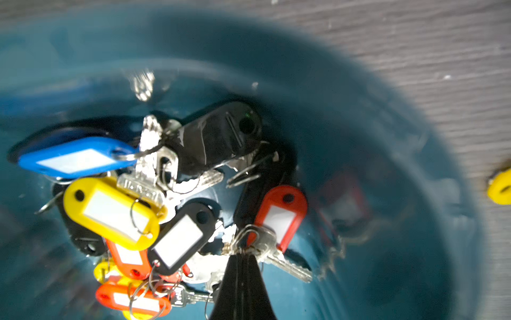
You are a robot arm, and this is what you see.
Prompt: in camera coordinates (x right, y down, z forward), what is the position of the red tag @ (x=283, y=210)? use mm.
Response: (17, 23, 88)

